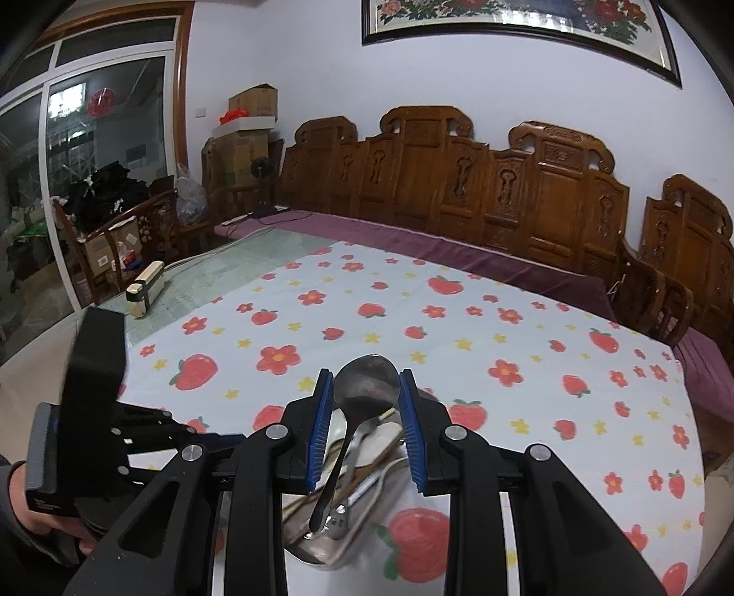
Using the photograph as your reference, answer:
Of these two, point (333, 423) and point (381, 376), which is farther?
point (333, 423)

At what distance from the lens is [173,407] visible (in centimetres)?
31.0

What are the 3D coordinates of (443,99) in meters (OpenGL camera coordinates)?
(0.398, 1.067, -1.103)

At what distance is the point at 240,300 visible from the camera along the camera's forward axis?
1.822 ft

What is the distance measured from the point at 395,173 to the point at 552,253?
88.5cm

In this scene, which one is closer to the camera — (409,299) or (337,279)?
(409,299)

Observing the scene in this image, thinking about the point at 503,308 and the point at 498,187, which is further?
the point at 498,187

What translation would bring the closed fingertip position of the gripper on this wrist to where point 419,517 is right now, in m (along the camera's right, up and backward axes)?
(0.050, -0.162, -0.083)

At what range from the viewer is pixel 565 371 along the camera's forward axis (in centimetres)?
36.9

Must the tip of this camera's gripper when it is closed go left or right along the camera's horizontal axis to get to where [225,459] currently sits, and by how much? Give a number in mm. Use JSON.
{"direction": "left", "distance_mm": 42}

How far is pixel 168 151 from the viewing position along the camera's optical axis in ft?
5.076

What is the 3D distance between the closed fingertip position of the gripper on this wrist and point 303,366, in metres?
0.285

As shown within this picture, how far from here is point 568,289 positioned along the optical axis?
2.825 feet

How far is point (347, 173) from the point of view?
5.048 ft

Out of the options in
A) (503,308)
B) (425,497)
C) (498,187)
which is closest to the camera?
(425,497)

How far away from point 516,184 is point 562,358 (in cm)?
98.0

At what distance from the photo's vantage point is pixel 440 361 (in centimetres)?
40.4

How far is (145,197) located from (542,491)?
192.0cm

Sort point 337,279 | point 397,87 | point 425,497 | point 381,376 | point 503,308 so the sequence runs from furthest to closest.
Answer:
point 397,87 → point 337,279 → point 503,308 → point 425,497 → point 381,376

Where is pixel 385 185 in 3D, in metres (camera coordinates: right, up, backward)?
(0.109, 0.669, -1.422)

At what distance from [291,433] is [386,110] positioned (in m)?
1.692

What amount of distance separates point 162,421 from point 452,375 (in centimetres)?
35.2

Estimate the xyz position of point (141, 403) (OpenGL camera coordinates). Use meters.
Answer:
(-0.333, -0.140, -0.303)

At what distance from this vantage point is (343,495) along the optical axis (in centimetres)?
23.1

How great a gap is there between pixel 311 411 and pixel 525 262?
1191 mm

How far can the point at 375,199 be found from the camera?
4.818 ft

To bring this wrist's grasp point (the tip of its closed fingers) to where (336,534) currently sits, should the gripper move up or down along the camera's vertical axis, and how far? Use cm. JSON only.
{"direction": "down", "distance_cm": 16.8}
